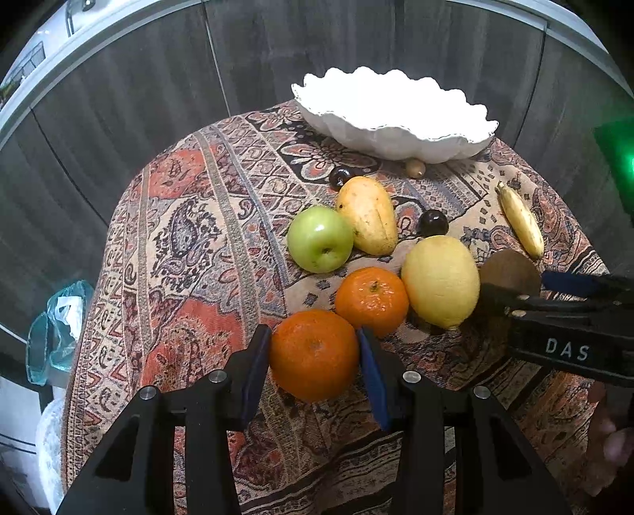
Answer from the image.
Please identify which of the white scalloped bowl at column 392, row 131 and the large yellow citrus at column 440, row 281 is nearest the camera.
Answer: the large yellow citrus
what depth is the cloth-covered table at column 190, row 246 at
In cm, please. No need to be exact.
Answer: 21cm
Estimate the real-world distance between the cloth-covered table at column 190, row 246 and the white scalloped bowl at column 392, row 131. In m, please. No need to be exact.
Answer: 0.22m
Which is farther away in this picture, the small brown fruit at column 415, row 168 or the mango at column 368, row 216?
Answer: the small brown fruit
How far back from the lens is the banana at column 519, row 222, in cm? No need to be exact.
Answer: 18cm
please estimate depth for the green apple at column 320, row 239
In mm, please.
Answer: 162mm
